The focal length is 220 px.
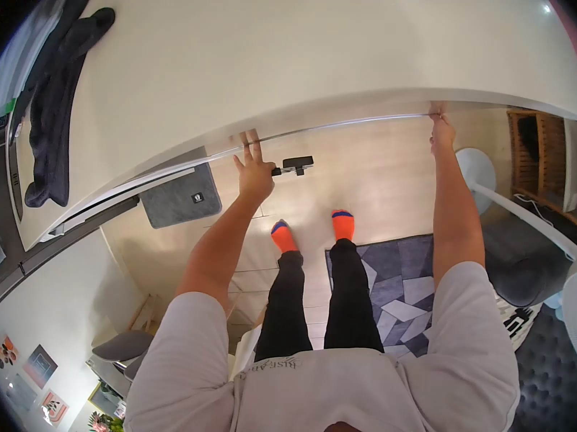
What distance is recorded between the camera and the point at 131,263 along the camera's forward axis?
4.190ft

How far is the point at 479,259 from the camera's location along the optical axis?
228 mm

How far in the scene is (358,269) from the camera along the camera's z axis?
0.78 meters

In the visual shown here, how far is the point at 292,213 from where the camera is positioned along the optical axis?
3.402 feet

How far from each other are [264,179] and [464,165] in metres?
0.90

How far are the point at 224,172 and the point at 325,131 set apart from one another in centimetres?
52.6

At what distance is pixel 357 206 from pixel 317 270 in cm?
37.4

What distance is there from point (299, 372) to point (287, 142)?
2.823 feet

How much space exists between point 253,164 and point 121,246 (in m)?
1.40

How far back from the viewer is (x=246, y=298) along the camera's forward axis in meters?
1.22

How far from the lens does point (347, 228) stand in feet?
3.29

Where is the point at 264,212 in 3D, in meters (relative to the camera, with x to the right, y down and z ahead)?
(-0.114, -0.017, 1.056)

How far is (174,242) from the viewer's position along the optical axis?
1204mm

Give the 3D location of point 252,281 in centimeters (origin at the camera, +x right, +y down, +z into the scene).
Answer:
(-21.3, 38.4, 126.1)

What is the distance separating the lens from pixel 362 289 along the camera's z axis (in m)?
0.67

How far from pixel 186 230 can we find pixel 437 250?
1219 millimetres

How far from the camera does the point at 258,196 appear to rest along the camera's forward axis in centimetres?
46.0

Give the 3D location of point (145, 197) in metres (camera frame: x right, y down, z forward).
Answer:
(-0.852, -0.119, 1.127)
